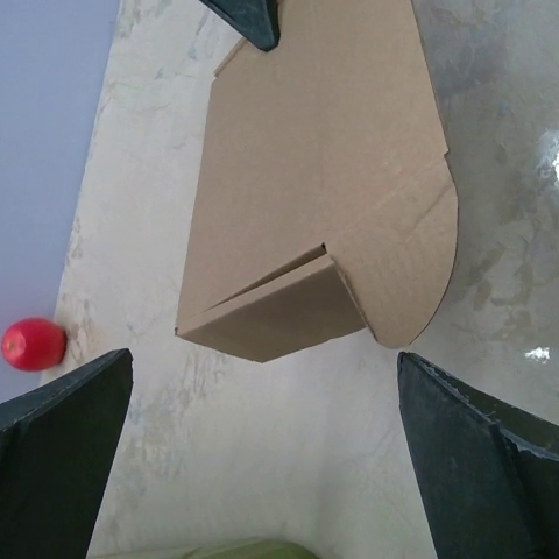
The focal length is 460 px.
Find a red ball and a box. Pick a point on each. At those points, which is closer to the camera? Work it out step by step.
Red ball: pixel (33, 344), depth ≈ 60.9 cm
Box: pixel (323, 232), depth ≈ 15.6 cm
Compare the depths: 15.6 < 60.9
Closer to the camera: box
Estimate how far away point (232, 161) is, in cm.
22.9
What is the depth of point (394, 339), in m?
0.134
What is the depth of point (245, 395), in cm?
39.8
